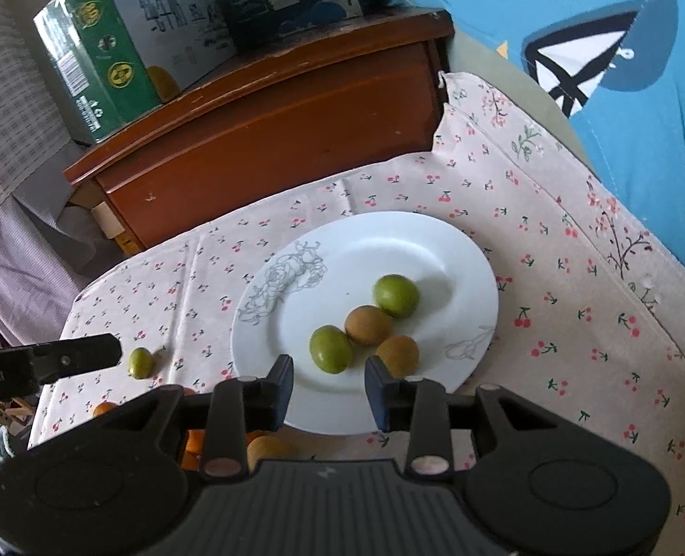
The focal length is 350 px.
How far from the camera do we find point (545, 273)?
24.2 cm

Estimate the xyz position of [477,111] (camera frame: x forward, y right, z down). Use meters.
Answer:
(0.295, 0.132, -0.160)

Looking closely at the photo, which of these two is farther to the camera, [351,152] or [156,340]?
[351,152]

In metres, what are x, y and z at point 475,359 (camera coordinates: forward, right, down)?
(0.201, 0.081, 0.050)

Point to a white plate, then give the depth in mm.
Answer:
[449,256], 272 mm

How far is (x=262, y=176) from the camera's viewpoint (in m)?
0.410

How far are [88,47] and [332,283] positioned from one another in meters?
0.372

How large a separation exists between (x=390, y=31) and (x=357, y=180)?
17.5 cm

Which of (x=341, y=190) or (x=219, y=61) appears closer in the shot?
(x=341, y=190)

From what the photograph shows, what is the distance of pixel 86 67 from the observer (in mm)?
261

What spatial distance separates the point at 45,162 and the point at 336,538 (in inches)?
30.31

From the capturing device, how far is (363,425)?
196 millimetres

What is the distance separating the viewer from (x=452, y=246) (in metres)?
0.275

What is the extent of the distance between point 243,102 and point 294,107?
57 mm

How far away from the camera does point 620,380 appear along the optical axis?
0.164 metres

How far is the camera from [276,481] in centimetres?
5.2

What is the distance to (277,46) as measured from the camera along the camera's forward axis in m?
0.374

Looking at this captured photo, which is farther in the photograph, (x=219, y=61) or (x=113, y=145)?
(x=219, y=61)
